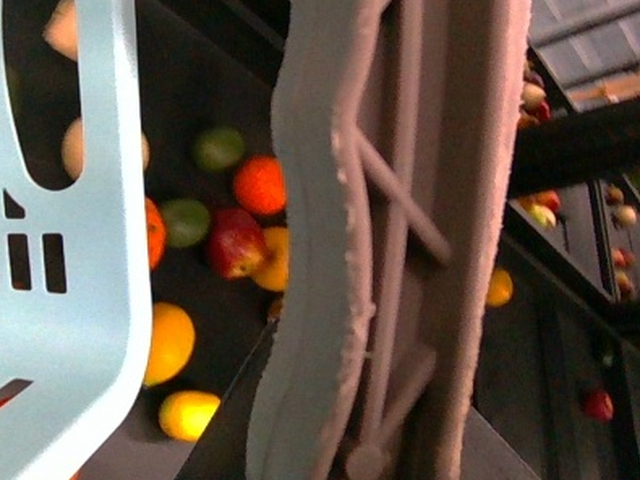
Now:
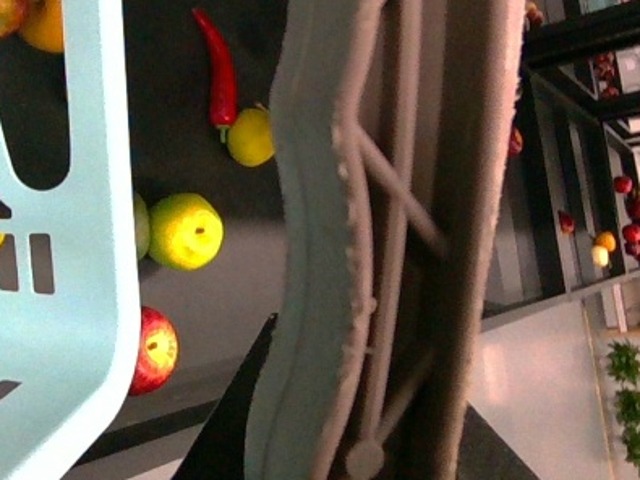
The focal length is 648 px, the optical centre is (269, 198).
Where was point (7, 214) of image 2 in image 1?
moved
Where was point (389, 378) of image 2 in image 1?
on the gripper
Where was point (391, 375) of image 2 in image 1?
on the gripper
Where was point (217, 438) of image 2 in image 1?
on the gripper
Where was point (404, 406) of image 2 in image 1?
on the gripper
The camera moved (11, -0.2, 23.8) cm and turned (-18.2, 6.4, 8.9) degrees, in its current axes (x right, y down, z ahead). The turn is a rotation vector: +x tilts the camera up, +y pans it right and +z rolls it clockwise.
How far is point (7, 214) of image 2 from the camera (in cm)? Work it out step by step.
Same point in image 1: it moved, so can't triangulate
Estimated depth ≈ 25.3 cm
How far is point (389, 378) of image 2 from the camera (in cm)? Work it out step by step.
Same point in image 1: it moves with the camera, so can't triangulate
Estimated depth ≈ 6.8 cm
